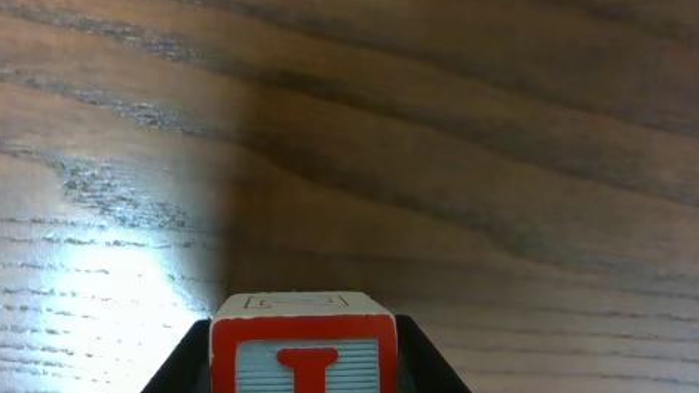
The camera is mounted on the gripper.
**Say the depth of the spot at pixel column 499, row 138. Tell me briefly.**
The camera is 10.5 centimeters from the spot at pixel column 499, row 138.

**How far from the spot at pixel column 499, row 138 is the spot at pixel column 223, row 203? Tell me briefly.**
It comes to 6.0 centimeters.

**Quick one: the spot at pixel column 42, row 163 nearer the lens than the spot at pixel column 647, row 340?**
yes

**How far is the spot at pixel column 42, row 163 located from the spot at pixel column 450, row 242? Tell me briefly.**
About 8.8 centimeters apart.

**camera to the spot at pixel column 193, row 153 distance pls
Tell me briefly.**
Close to 9.6 centimeters.

